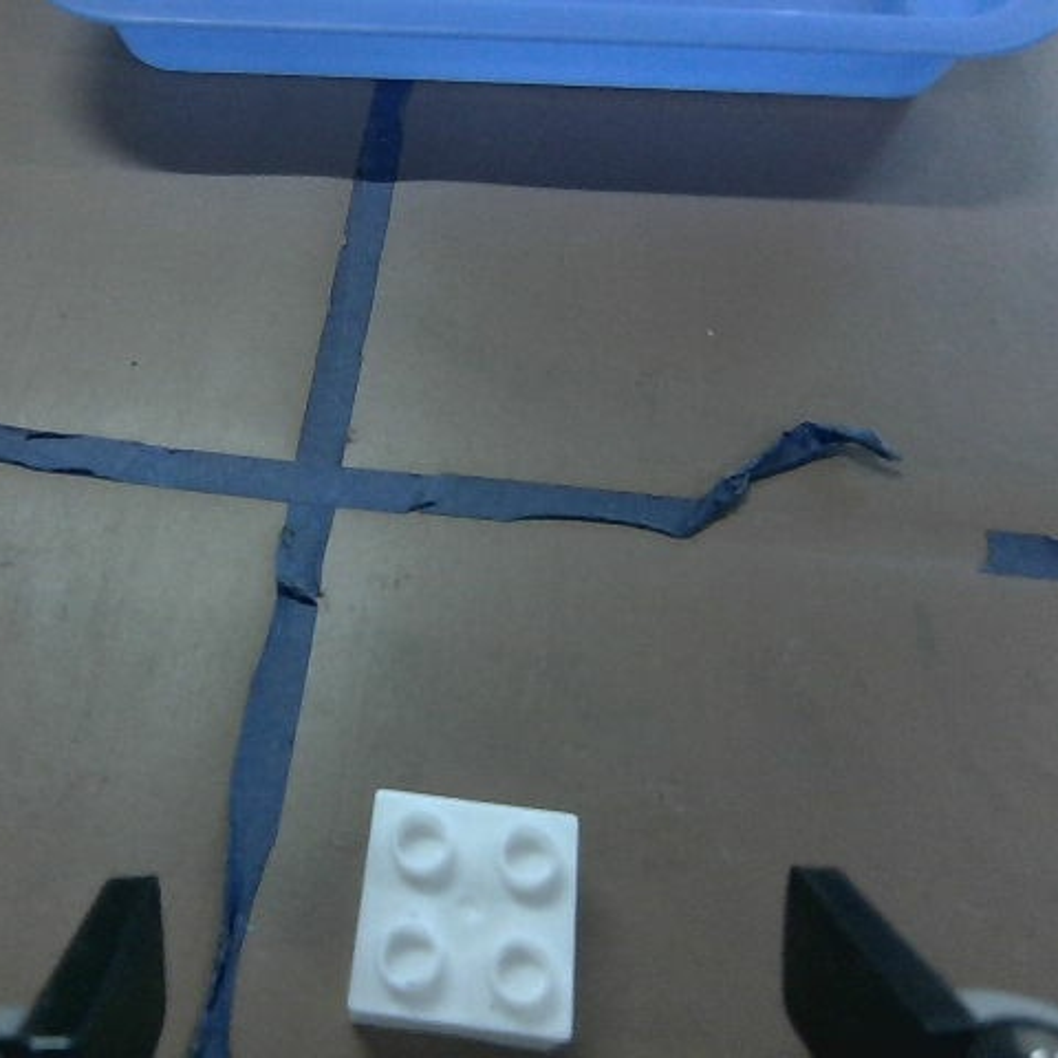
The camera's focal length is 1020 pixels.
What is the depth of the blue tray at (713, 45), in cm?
24.2
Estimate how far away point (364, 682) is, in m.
0.189
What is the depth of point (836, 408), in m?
0.221
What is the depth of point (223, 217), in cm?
25.0
